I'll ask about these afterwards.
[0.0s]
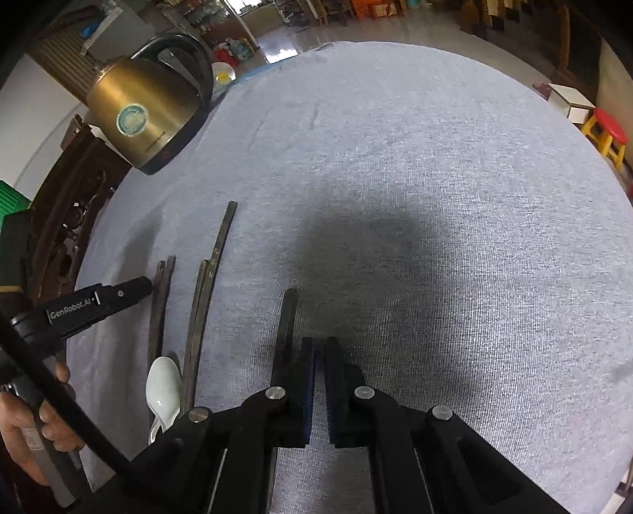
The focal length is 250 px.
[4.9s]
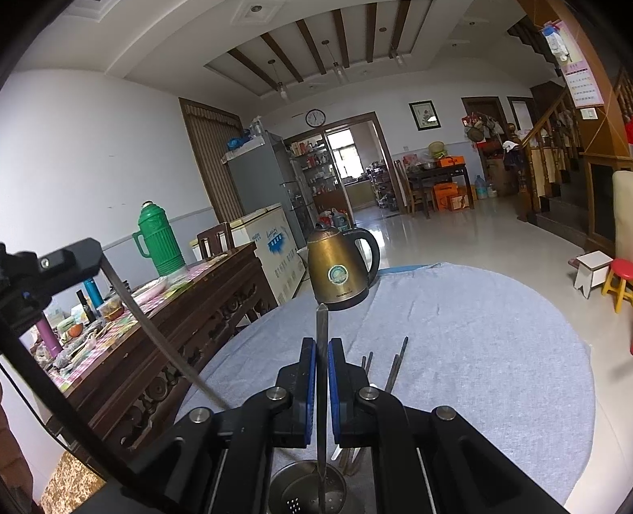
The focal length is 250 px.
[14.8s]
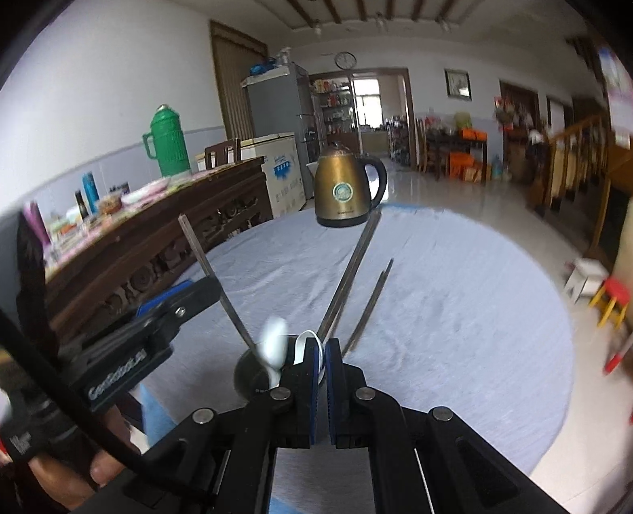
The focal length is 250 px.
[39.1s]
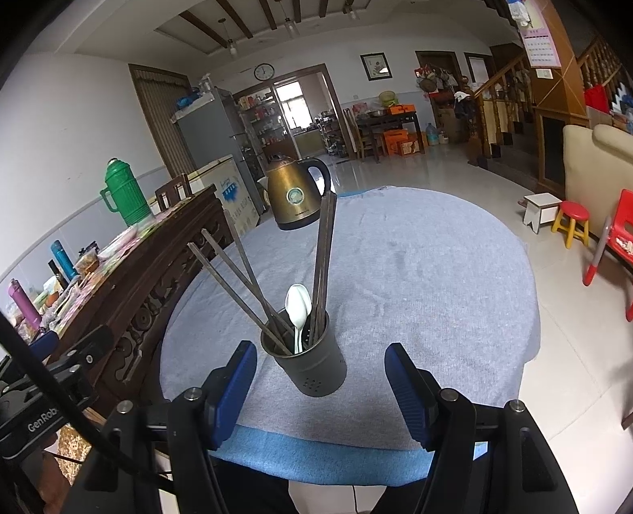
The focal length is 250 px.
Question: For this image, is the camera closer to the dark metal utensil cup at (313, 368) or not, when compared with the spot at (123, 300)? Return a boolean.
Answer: true

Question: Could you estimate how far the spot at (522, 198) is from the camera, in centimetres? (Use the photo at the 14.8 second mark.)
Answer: 264.3 cm

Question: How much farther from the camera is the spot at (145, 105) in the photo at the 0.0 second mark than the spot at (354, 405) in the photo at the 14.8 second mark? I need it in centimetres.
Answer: 16.5 cm

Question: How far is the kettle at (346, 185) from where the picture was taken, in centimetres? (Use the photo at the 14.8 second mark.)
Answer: 63.4 cm

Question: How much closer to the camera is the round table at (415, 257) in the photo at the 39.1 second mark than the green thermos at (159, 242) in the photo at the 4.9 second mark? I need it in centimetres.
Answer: 36.2 cm

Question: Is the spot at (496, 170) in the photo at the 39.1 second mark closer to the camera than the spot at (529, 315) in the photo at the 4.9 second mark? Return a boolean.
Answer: false

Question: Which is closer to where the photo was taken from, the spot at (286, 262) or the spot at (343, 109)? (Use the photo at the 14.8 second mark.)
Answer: the spot at (286, 262)

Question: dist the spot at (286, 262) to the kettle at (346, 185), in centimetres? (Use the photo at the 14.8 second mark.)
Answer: 26.2 cm

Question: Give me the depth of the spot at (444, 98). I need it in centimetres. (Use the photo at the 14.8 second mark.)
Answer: 338.1 cm

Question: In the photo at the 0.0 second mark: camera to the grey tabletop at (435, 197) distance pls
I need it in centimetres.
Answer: 13.4 cm

